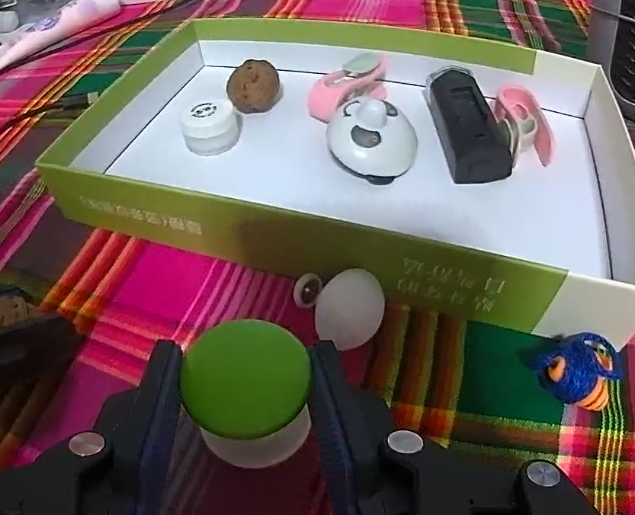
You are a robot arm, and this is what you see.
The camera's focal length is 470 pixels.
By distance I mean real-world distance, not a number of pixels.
distance from pixel (x=4, y=39) to pixel (x=392, y=139) is roughly 482 mm
Pixel (x=63, y=156) is at a depth of 182 mm.
In this photo, of pixel (x=343, y=469) and pixel (x=546, y=327), the one closer to the camera is pixel (x=343, y=469).
The camera is separated from pixel (x=389, y=84) by 248 mm.
The Euclidean distance from pixel (x=63, y=156) to pixel (x=389, y=84) measures 175 mm.
Of pixel (x=139, y=325) and pixel (x=4, y=39), the one sitting further away is pixel (x=4, y=39).
